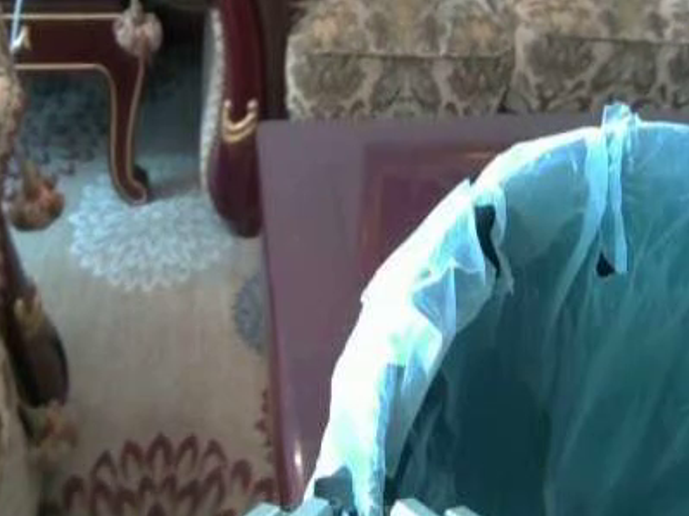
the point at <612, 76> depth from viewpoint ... 1.38 m
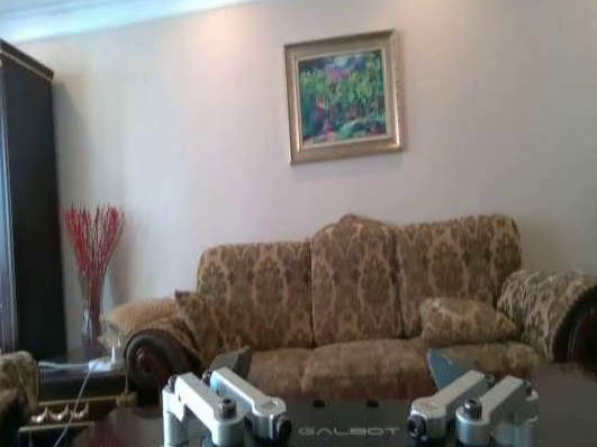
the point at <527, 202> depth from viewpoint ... 2.38 m
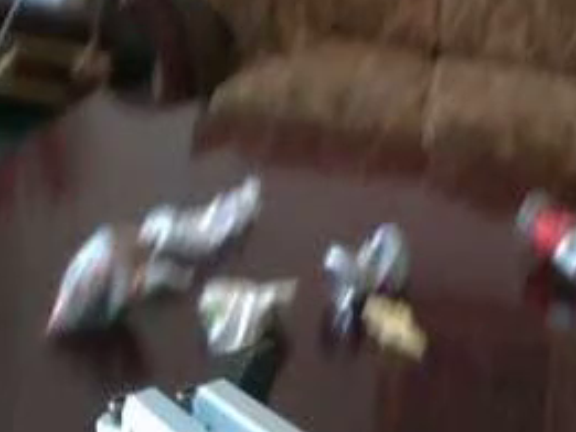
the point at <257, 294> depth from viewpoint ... 0.78 m
